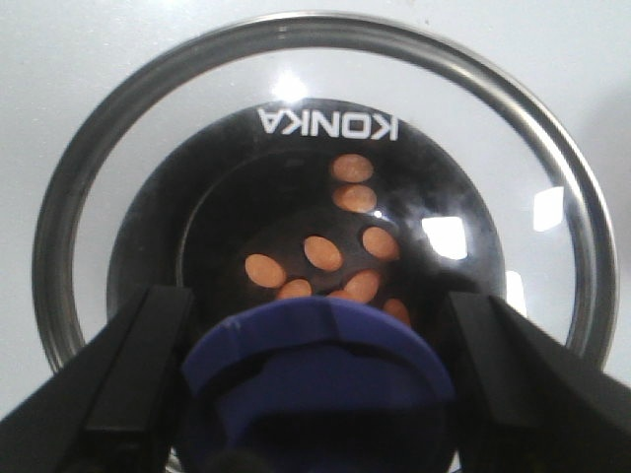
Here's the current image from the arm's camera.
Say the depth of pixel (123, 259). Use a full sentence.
Pixel (123, 259) is at a depth of 0.250 m.

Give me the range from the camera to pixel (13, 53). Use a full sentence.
The estimated depth of pixel (13, 53) from the camera is 0.284 m.

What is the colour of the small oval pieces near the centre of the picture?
Orange-brown

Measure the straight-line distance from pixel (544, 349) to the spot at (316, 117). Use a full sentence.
The segment joining pixel (544, 349) and the spot at (316, 117) has a length of 0.186 m.

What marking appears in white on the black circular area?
The word "KONKA", upside down

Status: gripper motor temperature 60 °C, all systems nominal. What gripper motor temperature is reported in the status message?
The reported gripper motor temperature is 60 °C.

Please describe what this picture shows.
The picture shows a round object with a shiny metallic rim and a dark centre on a pale surface, with several small oval pieces in the middle and a rounded dark object between black gripper fingers in the foreground.

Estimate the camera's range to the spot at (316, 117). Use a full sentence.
Along the camera's viewing axis, the spot at (316, 117) is 0.250 m out.

